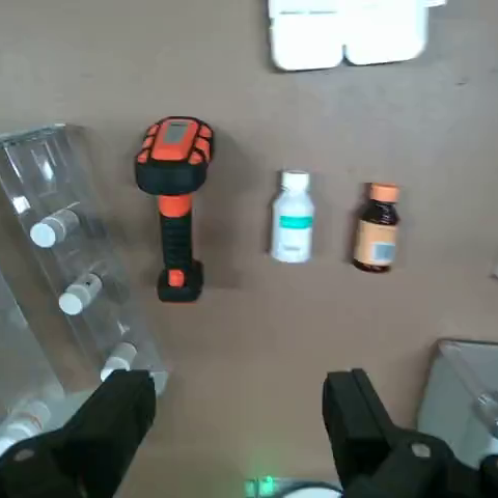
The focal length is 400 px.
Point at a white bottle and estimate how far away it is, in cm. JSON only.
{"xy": [291, 216], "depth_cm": 44.1}
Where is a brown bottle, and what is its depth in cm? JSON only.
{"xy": [376, 226], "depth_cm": 44.8}
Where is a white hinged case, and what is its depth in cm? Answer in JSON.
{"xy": [349, 30], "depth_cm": 40.0}
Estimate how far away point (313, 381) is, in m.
0.570
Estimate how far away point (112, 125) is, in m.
0.445
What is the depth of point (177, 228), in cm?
40.9
